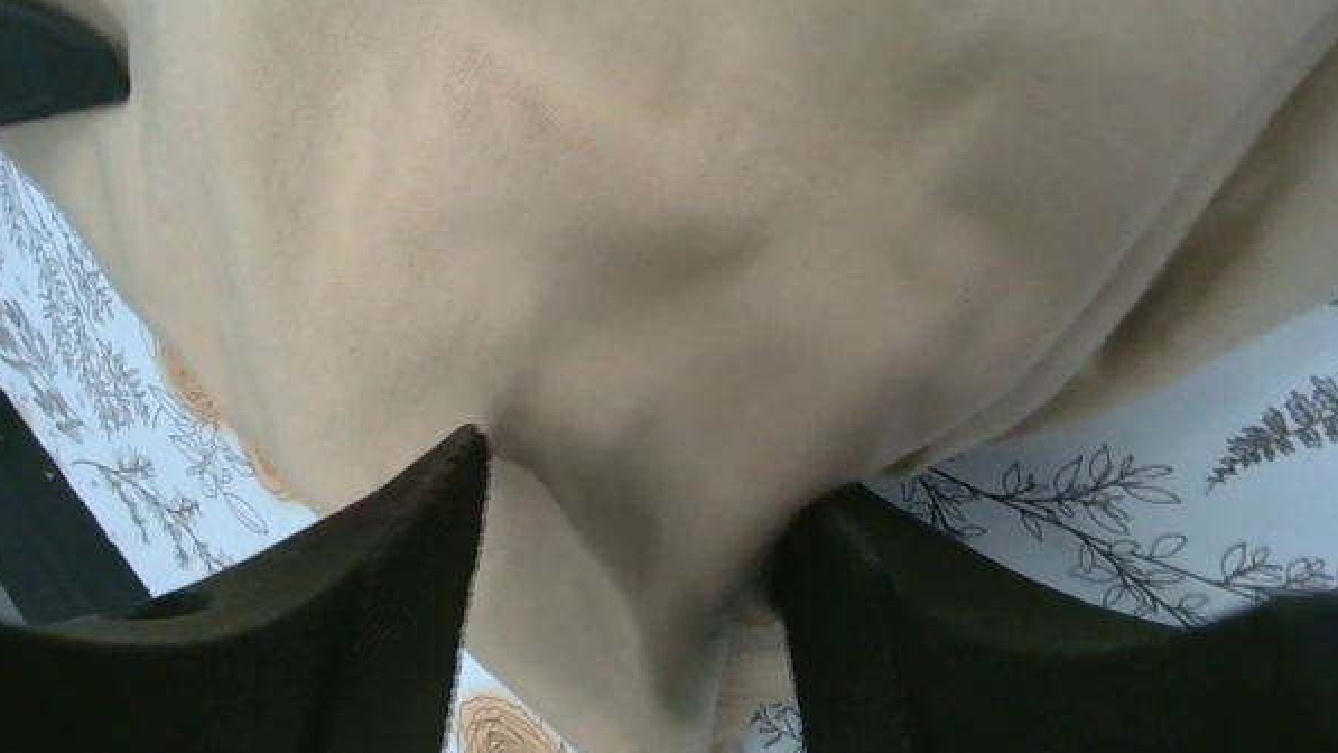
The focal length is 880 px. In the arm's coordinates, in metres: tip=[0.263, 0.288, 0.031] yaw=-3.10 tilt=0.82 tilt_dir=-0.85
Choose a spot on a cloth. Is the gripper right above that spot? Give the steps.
Cloth: pixel (655, 119)
Where the gripper would land: (624, 443)
Offset right in the image ≈ 0.012 m
Offset up in the image ≈ 0.054 m
Image right, in the arm's axes = (cos(yaw), sin(yaw)) = (cos(-3.10), sin(-3.10)) = (-0.999, -0.042)
Image up, in the arm's axes = (-sin(yaw), cos(yaw)) = (0.042, -0.999)
Move = offset right * image right + offset up * image up = 0.012 * (-0.999, -0.042) + 0.054 * (0.042, -0.999) = (-0.010, -0.054) m
Target = tip + move = (0.263, 0.288) + (-0.010, -0.054) = (0.253, 0.234) m
Distance to move = sqrt((-0.010)^2 + (-0.054)^2) = 0.055 m
Lined up (within 0.02 m)? 0.055 >= 0.02, so no
